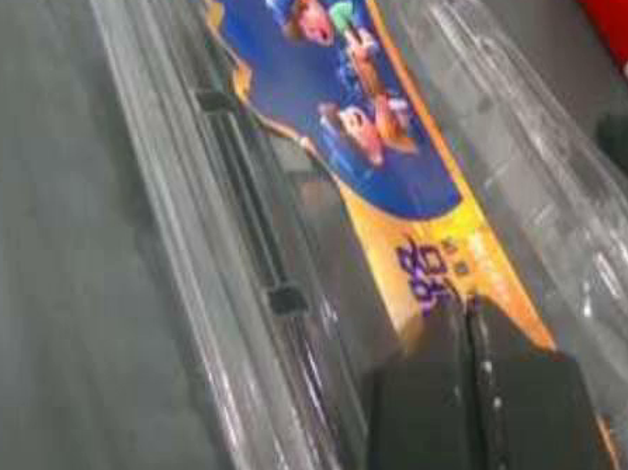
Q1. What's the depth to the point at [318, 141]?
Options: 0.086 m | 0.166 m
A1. 0.166 m

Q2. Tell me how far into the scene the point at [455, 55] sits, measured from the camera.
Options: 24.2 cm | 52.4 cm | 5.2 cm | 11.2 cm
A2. 24.2 cm

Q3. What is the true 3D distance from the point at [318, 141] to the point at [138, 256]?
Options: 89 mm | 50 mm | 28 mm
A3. 50 mm

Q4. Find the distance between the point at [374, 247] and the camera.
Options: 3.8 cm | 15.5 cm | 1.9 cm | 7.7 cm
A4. 15.5 cm

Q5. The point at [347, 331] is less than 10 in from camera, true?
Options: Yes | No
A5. Yes

